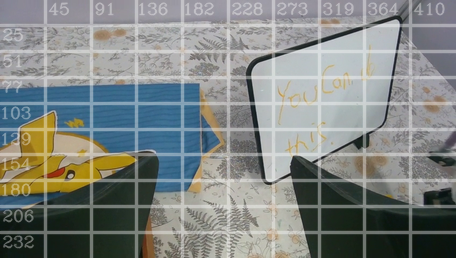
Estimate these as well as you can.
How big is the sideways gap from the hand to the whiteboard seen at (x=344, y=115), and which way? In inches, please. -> right 8.0
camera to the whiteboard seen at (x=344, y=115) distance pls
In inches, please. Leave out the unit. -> 15.8
